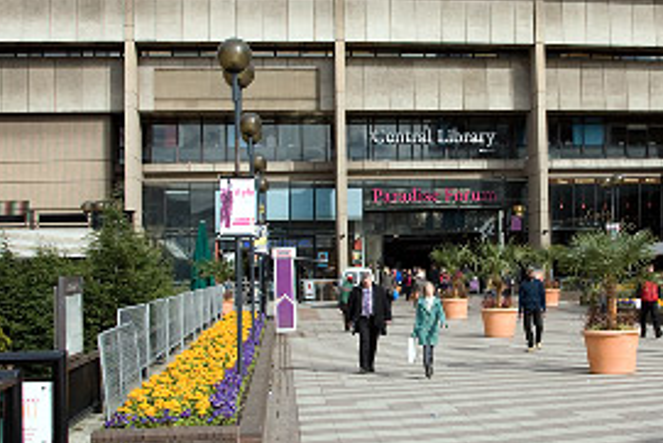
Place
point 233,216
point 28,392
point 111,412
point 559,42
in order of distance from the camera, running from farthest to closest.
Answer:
point 559,42 > point 233,216 > point 111,412 > point 28,392

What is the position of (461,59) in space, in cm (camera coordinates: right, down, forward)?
(767, -952, 5566)

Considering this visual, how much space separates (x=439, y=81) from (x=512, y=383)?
40.9m

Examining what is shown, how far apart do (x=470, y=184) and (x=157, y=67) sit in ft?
62.7

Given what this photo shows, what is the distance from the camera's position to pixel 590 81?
182 ft

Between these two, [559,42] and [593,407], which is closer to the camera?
[593,407]

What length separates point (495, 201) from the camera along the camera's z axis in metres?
56.5

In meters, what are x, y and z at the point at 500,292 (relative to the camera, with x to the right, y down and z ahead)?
(5.06, 2.12, 28.19)

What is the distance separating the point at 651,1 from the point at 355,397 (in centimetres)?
4659

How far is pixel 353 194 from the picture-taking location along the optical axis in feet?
182

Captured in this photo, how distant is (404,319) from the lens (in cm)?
3643

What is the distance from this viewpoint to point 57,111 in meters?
54.2

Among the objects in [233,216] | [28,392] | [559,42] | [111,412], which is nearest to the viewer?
[28,392]

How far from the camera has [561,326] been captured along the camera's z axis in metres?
29.9

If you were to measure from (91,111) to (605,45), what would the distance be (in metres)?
29.3

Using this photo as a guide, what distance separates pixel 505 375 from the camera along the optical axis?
1711 cm

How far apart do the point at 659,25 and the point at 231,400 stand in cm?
4956

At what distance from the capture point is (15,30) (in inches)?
2094

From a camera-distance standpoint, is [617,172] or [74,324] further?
[617,172]

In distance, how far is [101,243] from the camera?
71.2ft

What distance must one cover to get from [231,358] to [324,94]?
131 feet

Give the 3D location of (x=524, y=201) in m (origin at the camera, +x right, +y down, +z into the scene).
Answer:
(11.65, -1.18, 56.56)

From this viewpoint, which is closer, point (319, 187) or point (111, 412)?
point (111, 412)
